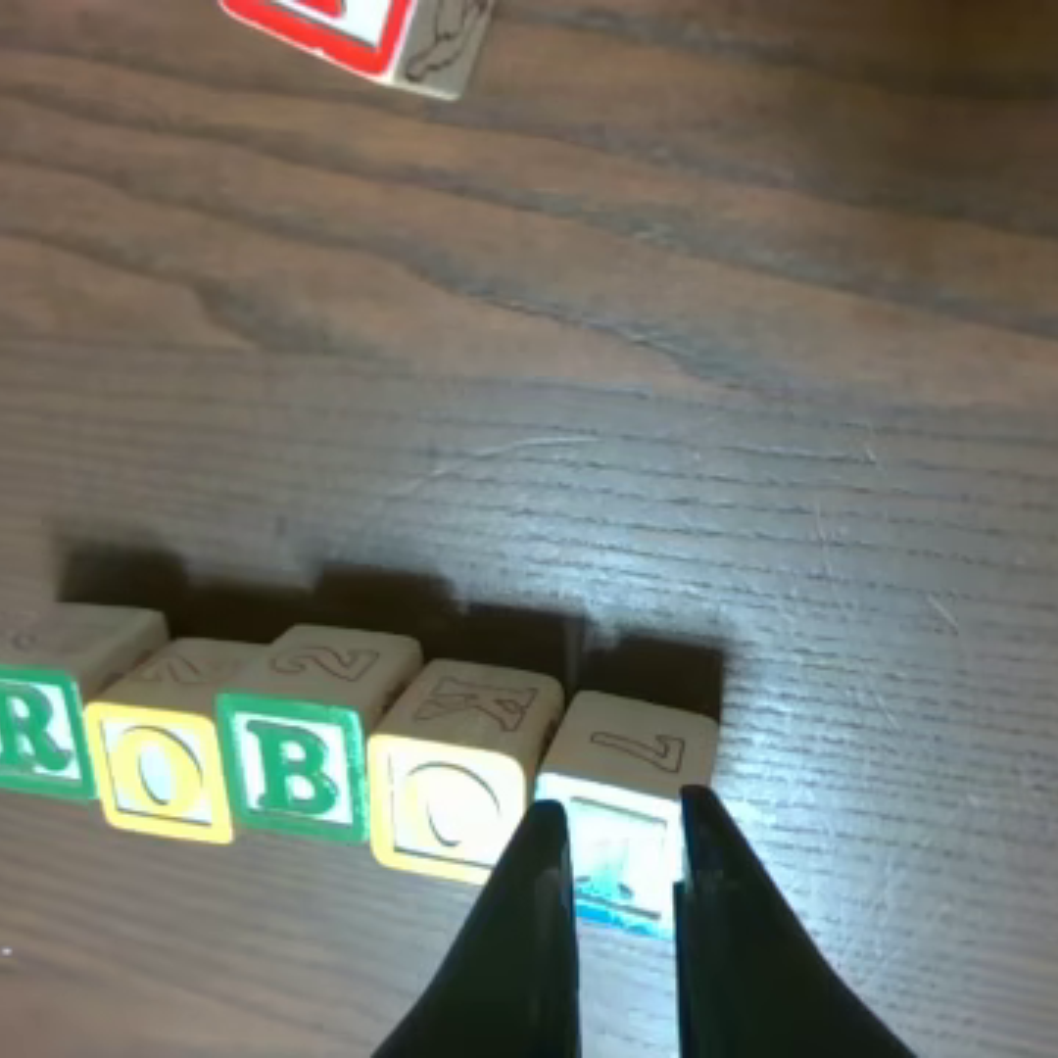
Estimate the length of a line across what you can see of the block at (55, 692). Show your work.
True size ≈ 4.0 cm
Opposite edges: (46, 793), (63, 606)
Size in pixels = √((63 - 46)² + (793 - 606)²) = 188 px
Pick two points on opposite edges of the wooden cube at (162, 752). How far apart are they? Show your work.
True size ≈ 3.8 cm
Opposite edges: (151, 831), (178, 642)
Size in pixels = √((178 - 151)² + (831 - 642)²) = 191 px
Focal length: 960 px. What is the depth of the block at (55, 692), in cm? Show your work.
Depth = focal length · true size / size in pixels = 960 · 4.0 / 188 = 20.4 cm
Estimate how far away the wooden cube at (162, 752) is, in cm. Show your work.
Depth = focal length · true size / size in pixels = 960 · 3.8 / 191 = 19.1 cm
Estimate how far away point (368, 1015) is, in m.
0.240
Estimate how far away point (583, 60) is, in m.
0.158
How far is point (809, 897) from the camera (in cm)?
20.0
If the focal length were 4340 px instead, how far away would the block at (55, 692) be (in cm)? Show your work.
Depth = focal length · true size / size in pixels = 4340 · 4.0 / 188 = 92.3 cm
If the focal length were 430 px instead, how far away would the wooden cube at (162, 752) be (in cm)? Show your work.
Depth = focal length · true size / size in pixels = 430 · 3.8 / 191 = 8.6 cm
